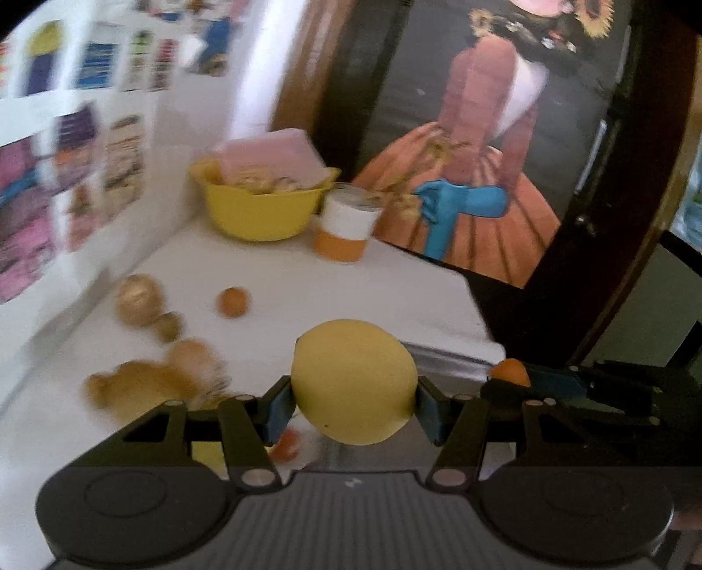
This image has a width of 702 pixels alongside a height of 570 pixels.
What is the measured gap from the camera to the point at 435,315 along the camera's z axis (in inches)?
17.81

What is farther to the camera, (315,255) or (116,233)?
(315,255)

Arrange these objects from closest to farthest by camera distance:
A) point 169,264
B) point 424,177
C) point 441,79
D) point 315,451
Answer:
point 315,451, point 169,264, point 441,79, point 424,177

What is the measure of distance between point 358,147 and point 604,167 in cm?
72.1

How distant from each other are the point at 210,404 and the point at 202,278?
0.598ft

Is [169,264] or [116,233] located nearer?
[116,233]

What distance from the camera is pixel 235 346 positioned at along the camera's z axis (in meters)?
0.295

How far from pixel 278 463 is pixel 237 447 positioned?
0.165 m

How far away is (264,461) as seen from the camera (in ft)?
0.214

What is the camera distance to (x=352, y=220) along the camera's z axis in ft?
1.460

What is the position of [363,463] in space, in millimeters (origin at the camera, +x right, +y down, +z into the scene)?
(8, 124, 234)

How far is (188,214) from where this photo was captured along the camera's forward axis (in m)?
0.447

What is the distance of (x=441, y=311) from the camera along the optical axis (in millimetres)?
464

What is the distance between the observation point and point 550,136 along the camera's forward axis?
65.2 cm

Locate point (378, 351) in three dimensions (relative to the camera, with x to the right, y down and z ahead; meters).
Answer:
(0.010, 0.019, 0.131)

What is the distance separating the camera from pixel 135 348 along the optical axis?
0.245 m

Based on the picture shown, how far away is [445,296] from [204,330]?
1.203 ft

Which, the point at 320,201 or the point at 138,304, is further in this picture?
the point at 320,201

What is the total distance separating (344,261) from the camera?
48.7 centimetres

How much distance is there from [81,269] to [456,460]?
0.314m

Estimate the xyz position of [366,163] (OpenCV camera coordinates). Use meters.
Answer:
(0.031, -0.344, 0.739)

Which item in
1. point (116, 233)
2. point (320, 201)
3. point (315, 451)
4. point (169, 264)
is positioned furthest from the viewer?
point (320, 201)

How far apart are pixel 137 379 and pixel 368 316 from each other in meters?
0.279
